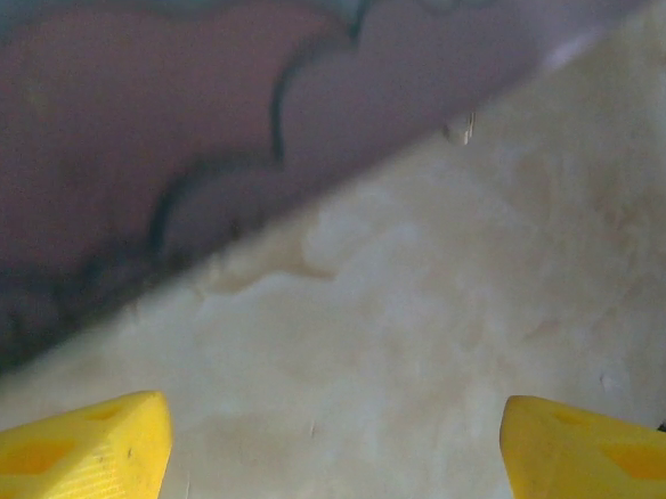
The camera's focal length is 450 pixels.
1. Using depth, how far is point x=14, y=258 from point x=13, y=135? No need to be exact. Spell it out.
twenty-four millimetres
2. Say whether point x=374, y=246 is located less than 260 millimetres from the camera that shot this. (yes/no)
yes
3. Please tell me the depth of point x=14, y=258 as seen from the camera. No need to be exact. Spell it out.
eighty-seven millimetres
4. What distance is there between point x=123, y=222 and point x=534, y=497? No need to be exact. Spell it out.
ninety-eight millimetres
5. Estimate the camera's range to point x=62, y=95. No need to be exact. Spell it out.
ninety-two millimetres
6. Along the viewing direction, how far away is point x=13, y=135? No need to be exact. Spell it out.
eighty-eight millimetres
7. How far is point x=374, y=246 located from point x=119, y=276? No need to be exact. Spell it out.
sixty-seven millimetres
